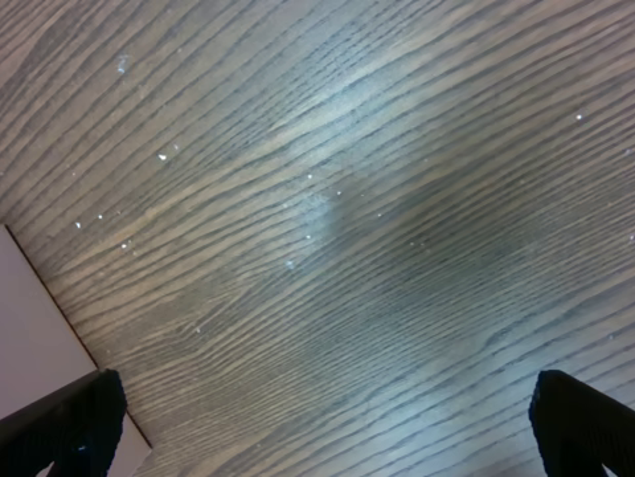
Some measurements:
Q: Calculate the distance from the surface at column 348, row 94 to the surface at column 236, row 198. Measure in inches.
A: about 3.4 inches
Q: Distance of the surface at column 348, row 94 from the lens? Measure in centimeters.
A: about 23.0 centimeters
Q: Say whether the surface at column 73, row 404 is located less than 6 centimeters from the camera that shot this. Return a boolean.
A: false
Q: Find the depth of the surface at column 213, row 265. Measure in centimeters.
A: about 26.6 centimeters
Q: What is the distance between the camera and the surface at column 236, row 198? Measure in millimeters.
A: about 254 millimeters
